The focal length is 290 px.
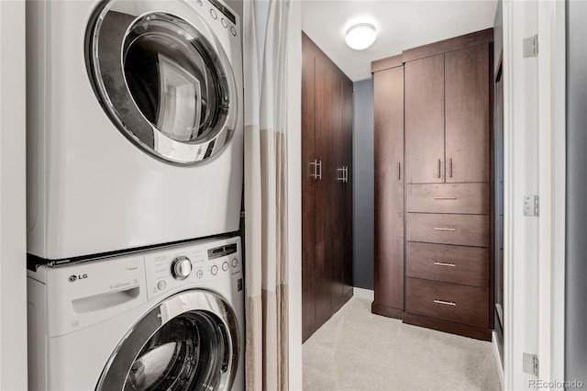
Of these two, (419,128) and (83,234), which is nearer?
(83,234)

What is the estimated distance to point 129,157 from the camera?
0.78m

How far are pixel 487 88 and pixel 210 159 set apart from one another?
2.23 meters

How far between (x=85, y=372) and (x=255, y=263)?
559 millimetres

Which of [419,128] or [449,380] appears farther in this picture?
[419,128]

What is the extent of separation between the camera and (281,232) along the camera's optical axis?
1.21 metres

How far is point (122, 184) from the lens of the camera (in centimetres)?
76

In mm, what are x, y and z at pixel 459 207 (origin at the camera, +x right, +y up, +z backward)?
(1311, -98, -2322)

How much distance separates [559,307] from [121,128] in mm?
1567

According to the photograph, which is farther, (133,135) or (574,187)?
(574,187)

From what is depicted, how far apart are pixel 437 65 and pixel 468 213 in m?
1.23

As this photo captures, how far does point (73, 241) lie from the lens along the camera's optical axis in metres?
0.68

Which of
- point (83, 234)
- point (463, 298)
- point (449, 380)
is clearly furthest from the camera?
point (463, 298)

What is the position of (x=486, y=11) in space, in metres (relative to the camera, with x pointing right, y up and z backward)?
(1.31, 1.25, -2.00)

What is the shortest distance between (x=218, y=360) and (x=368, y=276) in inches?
90.9

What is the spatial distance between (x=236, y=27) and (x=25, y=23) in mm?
690

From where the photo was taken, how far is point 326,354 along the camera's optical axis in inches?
79.6

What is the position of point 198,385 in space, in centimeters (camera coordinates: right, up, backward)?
(-33, -66, -102)

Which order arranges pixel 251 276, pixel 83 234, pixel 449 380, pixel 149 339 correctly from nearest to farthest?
pixel 83 234
pixel 149 339
pixel 251 276
pixel 449 380

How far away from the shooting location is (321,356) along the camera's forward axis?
2002 mm

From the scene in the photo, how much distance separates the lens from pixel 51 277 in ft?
2.14

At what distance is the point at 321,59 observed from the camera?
249 centimetres

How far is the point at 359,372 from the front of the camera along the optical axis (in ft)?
5.97
